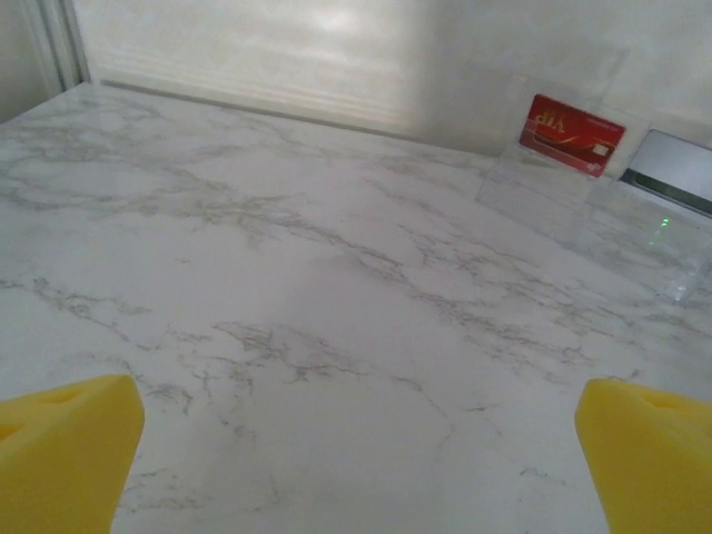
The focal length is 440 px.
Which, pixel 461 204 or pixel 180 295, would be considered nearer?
pixel 180 295

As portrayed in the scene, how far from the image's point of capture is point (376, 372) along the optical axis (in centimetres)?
26.3

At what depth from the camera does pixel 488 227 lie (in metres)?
0.41

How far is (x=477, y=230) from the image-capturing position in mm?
398

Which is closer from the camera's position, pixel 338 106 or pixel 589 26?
pixel 589 26

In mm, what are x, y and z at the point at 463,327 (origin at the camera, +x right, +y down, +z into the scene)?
(75, 43, 302)

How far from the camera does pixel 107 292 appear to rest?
0.28 m

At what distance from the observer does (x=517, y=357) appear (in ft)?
0.94

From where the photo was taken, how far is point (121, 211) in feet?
1.13

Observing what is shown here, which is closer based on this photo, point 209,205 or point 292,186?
point 209,205

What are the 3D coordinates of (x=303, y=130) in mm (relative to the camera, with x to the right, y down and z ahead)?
(-60, -156, 506)

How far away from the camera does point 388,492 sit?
21.0 cm

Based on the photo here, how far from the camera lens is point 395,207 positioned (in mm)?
407

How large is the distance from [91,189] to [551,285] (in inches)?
15.27

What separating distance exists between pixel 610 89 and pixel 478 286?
1.034ft

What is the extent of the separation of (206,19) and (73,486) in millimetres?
534

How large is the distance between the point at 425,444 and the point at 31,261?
10.97 inches

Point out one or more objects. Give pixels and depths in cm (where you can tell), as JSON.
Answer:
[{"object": "white card", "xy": [678, 162], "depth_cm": 37.3}, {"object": "clear plastic stand", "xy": [534, 183]}, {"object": "red card", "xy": [572, 136], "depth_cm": 40.7}, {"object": "tabletop", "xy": [279, 279], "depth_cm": 31.1}]
